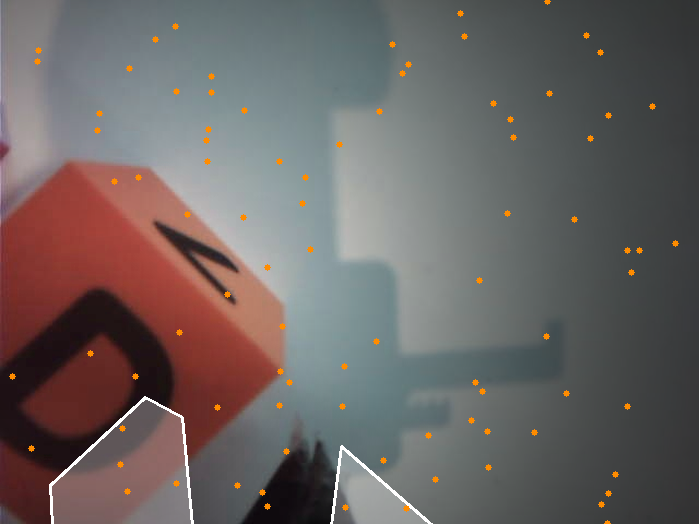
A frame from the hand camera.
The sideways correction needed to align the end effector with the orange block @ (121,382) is 3.2 centimeters to the left.
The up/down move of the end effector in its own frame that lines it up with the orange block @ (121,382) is 1.8 centimeters up.
